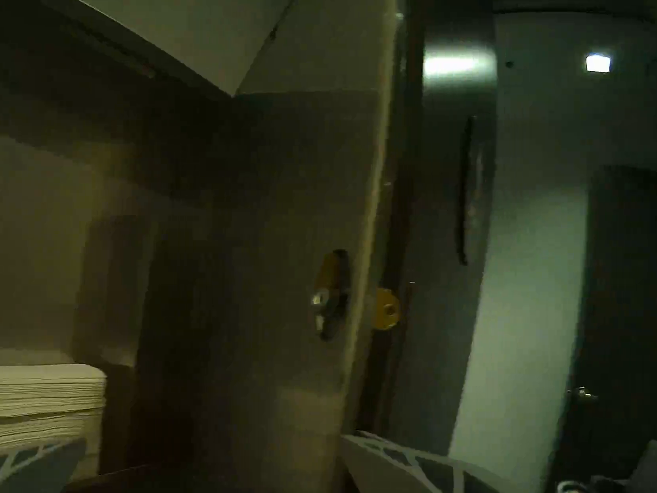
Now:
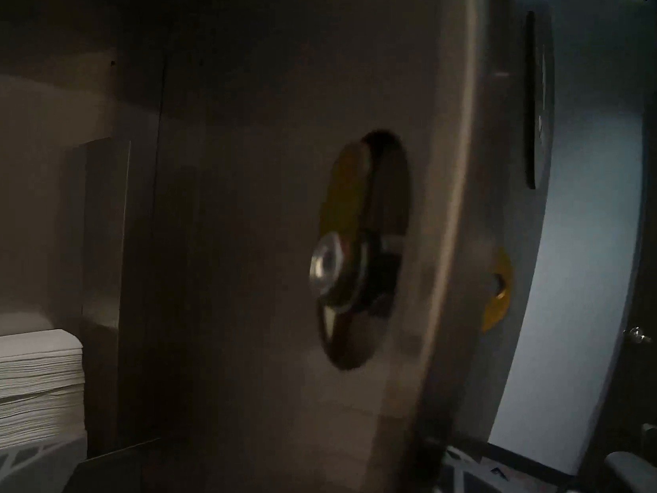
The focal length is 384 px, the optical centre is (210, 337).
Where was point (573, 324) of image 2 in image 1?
[520, 386]
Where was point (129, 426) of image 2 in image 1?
[135, 448]
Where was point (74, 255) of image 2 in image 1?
[108, 302]
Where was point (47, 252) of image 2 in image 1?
[89, 298]
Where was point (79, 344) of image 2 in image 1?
[103, 375]
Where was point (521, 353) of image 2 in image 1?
[472, 414]
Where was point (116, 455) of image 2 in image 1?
[122, 474]
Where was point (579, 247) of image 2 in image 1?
[524, 315]
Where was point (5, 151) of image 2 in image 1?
[68, 220]
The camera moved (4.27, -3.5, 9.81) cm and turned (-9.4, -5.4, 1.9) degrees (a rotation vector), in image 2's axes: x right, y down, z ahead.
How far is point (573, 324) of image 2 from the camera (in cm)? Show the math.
In image 1: (520, 386)
Lens distortion: too large to triangulate
Depth by eye: about 188.2 cm
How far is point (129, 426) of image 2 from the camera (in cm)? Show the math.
In image 1: (135, 448)
Lens distortion: small
Corrected for the turn = (135, 448) rotated by (9.4, 5.4, -1.9) degrees = (176, 383)
Shift in x = 176 - 129 = 47 px
Pixels from centre = 176 - 210 = -34 px
Depth = (focal length * move right - pixels from centre * move ahead) / shift = (384 * 4.27 - (-34) * 9.81) / 47 = (1639.68 - (-333.54)) / 47 = 1973.22 / 47 = 42.0 cm
